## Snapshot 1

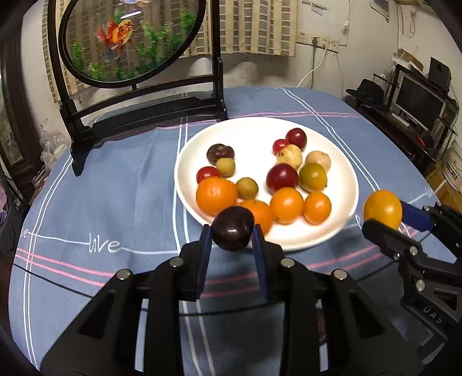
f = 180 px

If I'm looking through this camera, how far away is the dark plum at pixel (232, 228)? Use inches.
roughly 4.3 inches

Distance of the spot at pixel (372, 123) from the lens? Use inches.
roughly 31.2 inches

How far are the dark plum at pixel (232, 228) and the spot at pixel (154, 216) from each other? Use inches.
roughly 5.5 inches

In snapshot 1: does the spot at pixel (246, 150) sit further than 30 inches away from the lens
no

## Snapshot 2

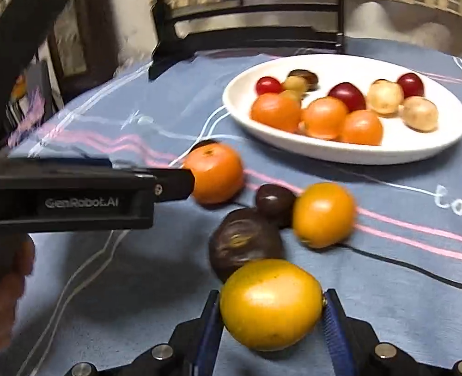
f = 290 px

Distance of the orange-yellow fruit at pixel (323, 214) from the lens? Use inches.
roughly 5.9 inches

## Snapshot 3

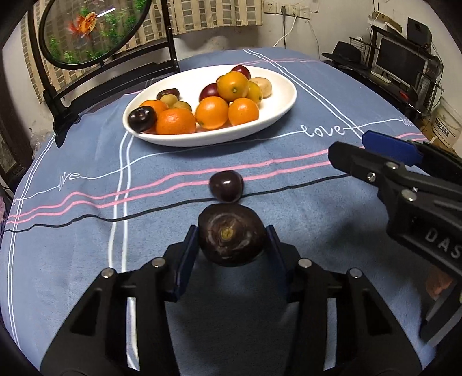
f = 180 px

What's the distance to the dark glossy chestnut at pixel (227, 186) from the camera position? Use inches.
roughly 5.3 inches

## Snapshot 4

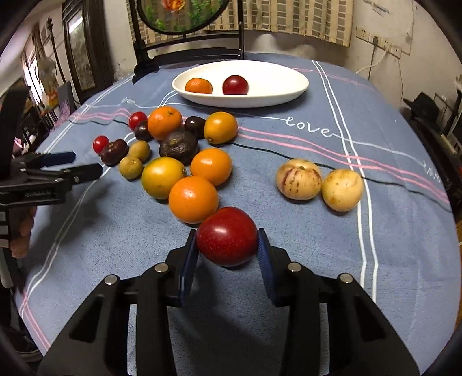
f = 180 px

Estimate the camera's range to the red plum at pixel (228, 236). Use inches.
roughly 3.8 inches

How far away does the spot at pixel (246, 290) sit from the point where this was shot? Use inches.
roughly 4.2 inches

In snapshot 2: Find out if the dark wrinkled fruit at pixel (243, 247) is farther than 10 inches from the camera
no

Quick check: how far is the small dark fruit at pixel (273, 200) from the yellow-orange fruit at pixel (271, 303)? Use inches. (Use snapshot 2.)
roughly 3.4 inches

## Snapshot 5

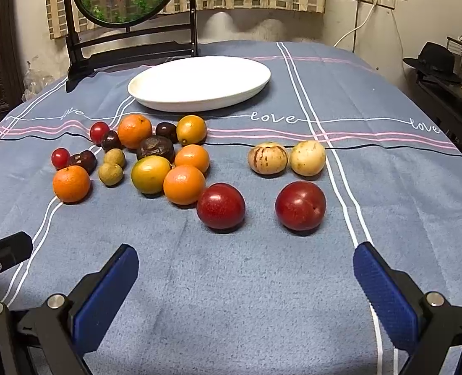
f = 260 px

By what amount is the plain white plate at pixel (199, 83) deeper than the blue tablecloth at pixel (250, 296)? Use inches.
roughly 11.7 inches

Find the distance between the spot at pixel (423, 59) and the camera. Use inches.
roughly 33.4 inches

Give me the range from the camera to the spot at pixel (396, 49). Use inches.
roughly 39.4 inches

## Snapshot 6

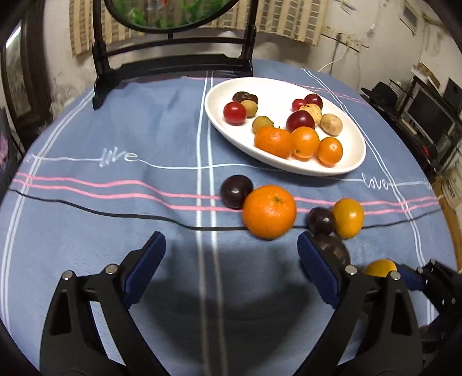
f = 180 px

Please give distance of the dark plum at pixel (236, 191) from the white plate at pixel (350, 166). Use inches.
roughly 5.6 inches

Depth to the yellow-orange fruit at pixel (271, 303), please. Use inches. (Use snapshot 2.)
roughly 3.8 inches

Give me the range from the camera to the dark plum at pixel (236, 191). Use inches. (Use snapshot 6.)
roughly 6.2 inches

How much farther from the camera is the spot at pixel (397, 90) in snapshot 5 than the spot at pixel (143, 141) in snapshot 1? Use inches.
4.7 inches

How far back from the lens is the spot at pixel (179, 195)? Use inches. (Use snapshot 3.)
roughly 6.1 inches

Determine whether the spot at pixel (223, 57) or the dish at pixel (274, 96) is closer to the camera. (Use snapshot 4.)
the dish at pixel (274, 96)

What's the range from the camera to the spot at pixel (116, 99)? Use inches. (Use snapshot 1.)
roughly 10.8 inches

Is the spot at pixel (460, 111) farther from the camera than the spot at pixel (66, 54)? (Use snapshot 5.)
no

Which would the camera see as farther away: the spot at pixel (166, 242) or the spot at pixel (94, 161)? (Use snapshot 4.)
the spot at pixel (94, 161)

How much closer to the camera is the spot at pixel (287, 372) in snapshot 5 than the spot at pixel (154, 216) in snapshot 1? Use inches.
3.2 inches

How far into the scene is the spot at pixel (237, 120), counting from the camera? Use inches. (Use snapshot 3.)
roughly 7.1 inches

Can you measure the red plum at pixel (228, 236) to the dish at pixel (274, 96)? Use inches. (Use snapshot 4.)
roughly 7.7 inches

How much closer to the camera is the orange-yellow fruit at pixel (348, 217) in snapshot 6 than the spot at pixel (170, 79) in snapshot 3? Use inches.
5.8 inches

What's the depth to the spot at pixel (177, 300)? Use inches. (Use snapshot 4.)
roughly 2.4 inches

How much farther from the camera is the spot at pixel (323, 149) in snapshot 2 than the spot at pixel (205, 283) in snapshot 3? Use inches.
3.2 inches

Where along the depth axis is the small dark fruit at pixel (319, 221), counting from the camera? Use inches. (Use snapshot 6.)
roughly 5.6 inches

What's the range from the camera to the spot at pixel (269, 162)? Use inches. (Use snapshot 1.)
roughly 10.6 inches

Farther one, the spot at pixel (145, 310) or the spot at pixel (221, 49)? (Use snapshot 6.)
the spot at pixel (221, 49)

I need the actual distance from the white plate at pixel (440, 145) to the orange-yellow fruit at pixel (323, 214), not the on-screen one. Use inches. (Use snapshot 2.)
roughly 4.5 inches

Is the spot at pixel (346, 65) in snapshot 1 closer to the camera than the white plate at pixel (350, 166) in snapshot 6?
no

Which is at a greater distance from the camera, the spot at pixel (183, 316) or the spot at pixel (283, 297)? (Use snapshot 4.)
the spot at pixel (183, 316)

